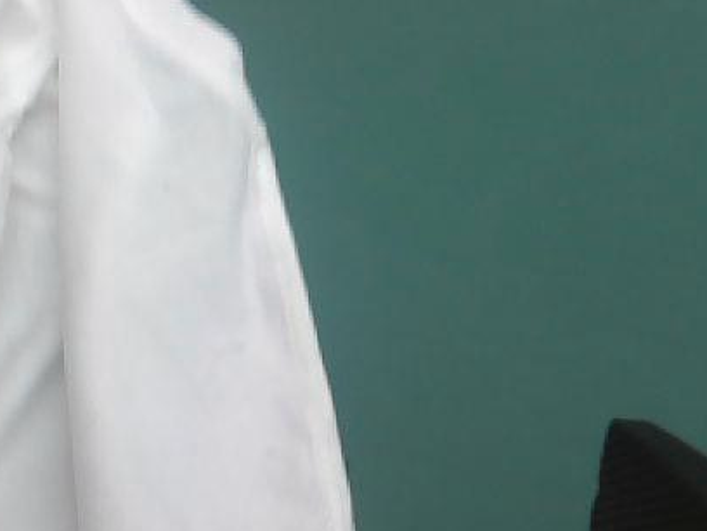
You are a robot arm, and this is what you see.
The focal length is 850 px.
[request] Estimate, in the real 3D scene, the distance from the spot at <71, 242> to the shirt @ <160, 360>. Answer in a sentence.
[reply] That's roughly 5.8 centimeters.
